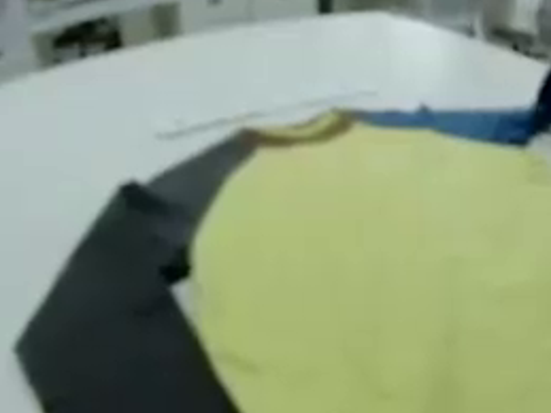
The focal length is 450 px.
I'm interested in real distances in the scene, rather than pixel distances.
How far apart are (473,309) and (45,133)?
0.561 m

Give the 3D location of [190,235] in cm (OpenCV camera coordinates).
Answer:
(-6.2, 2.0, 32.5)

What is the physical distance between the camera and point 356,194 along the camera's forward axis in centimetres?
35.6

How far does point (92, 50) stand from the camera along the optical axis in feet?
13.852

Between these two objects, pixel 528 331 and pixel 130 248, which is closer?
pixel 528 331

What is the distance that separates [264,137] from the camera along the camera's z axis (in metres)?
0.450

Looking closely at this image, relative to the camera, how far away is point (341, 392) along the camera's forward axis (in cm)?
20.4

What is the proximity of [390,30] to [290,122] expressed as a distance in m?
0.606

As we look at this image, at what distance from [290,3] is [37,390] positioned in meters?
2.454

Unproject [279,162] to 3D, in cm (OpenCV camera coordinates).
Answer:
(0.4, -4.0, 41.0)

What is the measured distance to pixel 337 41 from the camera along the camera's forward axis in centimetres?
86.6

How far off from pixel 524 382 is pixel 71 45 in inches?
190.09

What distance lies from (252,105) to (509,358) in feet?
1.430

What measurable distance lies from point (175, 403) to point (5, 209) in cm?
30.8

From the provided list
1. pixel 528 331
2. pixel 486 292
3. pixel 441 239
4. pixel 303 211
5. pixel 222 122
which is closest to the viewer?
pixel 528 331

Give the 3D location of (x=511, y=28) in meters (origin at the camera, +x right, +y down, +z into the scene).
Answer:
(1.910, -1.523, 3.183)

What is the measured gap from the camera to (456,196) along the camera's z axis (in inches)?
13.59

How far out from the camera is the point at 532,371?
0.200m

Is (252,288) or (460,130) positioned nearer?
(252,288)

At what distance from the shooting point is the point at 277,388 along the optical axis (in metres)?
0.208

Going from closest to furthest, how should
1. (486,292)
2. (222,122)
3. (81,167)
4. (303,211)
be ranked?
(486,292) → (303,211) → (81,167) → (222,122)

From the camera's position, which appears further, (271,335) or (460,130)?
(460,130)

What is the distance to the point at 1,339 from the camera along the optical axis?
250mm
